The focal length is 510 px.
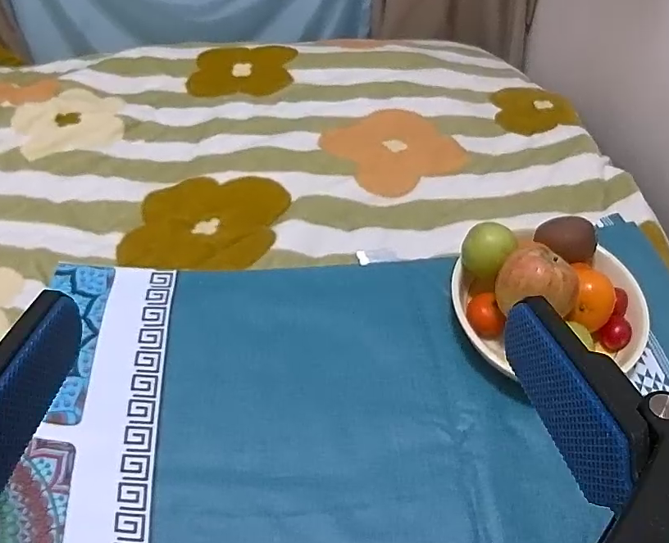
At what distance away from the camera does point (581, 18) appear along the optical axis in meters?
1.14

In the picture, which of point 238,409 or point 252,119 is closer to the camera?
point 238,409

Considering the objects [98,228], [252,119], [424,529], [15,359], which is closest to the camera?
[15,359]

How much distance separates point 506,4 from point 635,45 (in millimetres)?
559

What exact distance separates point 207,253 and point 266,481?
0.47 metres

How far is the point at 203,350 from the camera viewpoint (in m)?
0.42

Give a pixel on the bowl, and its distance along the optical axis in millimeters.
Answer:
(639, 307), 428 millimeters

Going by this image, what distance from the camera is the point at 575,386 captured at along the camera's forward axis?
0.08m

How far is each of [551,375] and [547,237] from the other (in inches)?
16.46

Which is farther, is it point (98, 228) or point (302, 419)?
point (98, 228)

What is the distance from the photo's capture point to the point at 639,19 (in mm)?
937

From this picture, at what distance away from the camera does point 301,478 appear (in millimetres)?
352

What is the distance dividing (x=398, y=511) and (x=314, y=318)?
19.4 cm

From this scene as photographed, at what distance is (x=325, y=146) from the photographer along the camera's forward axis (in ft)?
3.16

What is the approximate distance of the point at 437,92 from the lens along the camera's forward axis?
1.13 m

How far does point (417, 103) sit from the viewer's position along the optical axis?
1093 mm

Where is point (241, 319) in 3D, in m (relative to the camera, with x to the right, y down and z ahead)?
(-0.083, 0.045, 0.454)

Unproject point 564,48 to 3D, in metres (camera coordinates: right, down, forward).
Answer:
(0.686, -0.607, 1.256)
